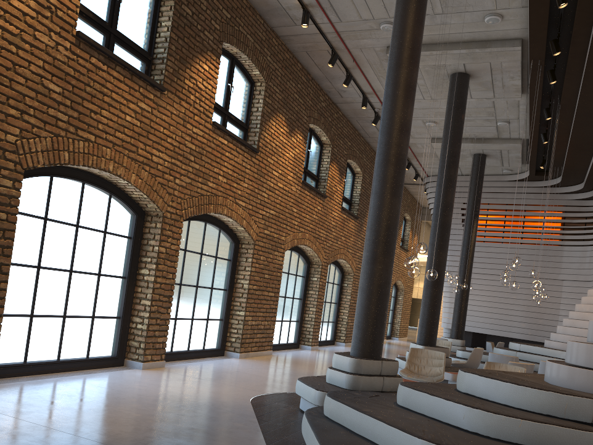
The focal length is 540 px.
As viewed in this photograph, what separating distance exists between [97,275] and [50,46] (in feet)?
9.17

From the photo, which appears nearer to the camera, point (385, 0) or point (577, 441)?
point (577, 441)

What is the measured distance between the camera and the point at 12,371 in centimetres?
591

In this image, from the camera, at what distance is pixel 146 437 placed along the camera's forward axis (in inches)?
169

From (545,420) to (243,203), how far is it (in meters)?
7.15

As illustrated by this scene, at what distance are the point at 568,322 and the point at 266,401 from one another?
337 inches

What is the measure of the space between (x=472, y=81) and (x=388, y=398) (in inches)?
330

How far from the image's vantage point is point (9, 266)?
5.50m

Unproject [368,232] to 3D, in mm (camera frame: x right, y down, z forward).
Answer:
(847, 116, 6443)

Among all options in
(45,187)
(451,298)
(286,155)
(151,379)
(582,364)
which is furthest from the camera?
(451,298)

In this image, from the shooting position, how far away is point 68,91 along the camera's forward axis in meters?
6.16

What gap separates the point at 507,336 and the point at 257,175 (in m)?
11.2

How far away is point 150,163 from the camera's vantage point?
746cm

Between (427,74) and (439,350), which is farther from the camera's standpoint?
(427,74)

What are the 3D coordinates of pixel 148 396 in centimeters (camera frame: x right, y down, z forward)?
(-163, 192, 583)

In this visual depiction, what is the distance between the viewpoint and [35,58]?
5735 millimetres

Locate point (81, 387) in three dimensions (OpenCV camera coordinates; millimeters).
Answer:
(-2385, 1818, 5845)

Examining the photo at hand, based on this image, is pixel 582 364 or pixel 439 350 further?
pixel 439 350

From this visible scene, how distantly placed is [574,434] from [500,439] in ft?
1.43

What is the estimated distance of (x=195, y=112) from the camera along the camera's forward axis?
8.37 meters

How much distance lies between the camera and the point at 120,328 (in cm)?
751

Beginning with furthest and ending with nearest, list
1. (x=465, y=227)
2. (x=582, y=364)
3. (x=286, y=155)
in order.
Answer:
(x=465, y=227), (x=286, y=155), (x=582, y=364)

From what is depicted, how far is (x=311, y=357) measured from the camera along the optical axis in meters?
12.0
